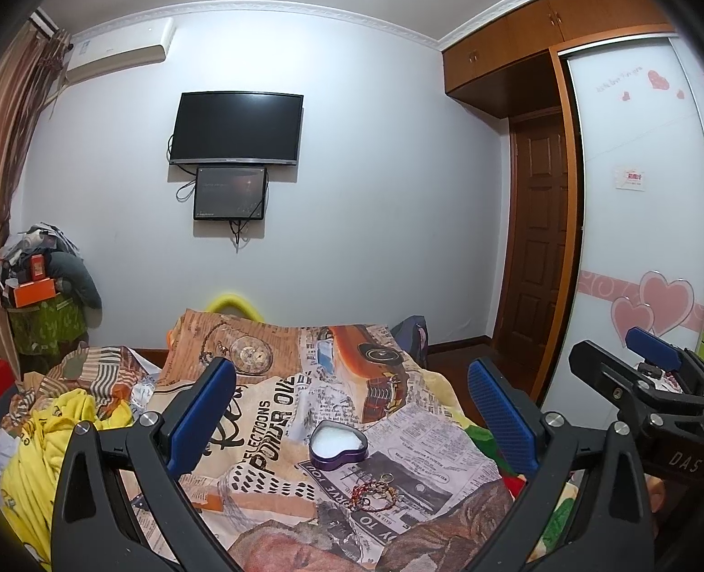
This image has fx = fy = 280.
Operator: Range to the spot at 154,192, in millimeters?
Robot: 1211 millimeters
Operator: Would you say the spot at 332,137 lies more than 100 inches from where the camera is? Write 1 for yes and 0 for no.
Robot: 0
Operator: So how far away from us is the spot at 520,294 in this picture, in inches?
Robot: 75.8 inches
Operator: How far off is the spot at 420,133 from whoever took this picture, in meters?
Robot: 1.678 meters
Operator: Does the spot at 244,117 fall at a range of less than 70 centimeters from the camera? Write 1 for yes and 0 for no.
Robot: 0
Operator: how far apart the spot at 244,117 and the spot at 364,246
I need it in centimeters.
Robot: 105.1 centimeters
